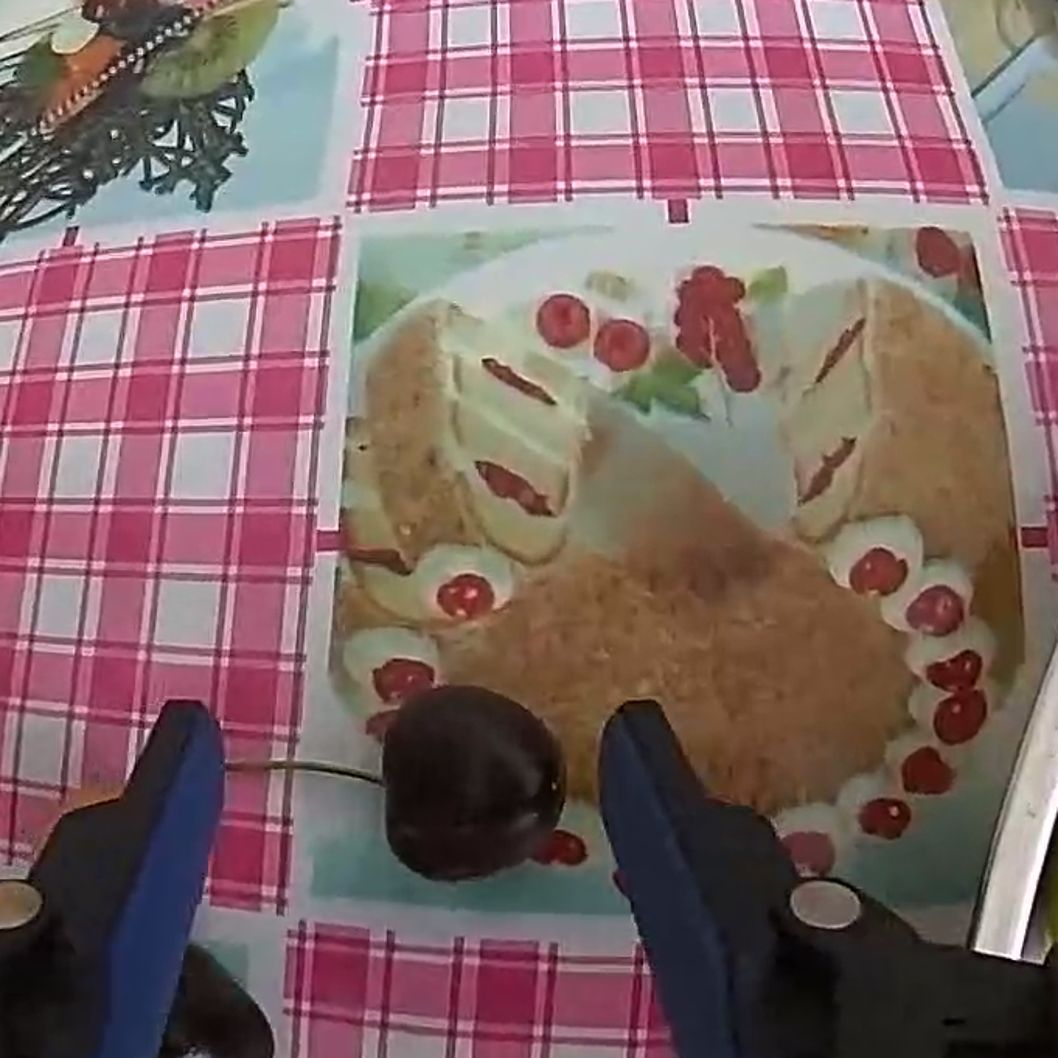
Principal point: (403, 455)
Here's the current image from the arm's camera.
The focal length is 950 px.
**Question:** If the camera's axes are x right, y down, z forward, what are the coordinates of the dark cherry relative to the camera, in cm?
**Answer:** (1.0, 4.0, 12.1)

